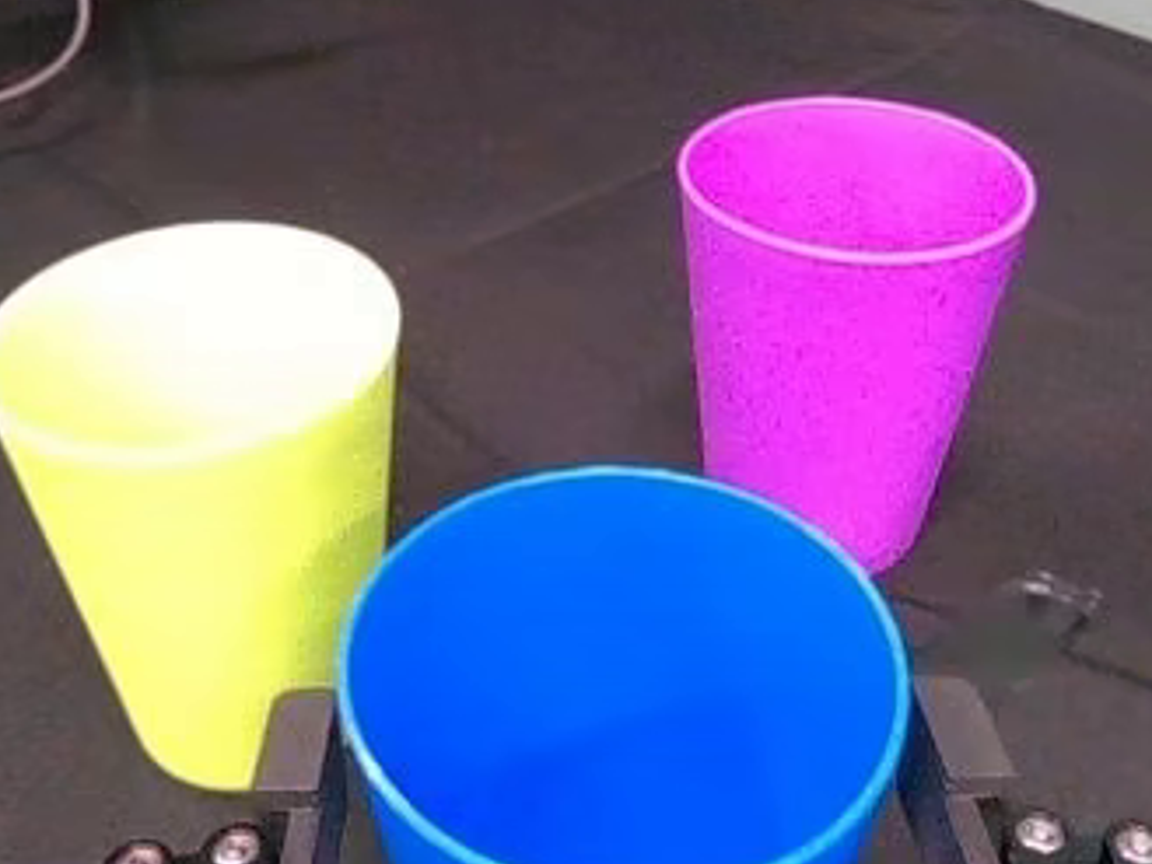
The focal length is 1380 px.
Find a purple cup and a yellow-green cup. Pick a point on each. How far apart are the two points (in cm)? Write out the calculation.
Purple cup: at (807, 390), depth ≈ 24.3 cm
Yellow-green cup: at (183, 383), depth ≈ 23.9 cm
Offset in the image plane ≈ 10.9 cm
Depth offset = 24.3 − 23.9 = 0.4 cm
Distance = √(offset in the image plane² + depth offset²) = √(10.9² + 0.4²) = 10.9 cm
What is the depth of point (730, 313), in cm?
24.6
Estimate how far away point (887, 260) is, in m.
0.22
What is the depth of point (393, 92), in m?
0.48
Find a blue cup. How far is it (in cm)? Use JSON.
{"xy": [628, 687], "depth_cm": 18.9}
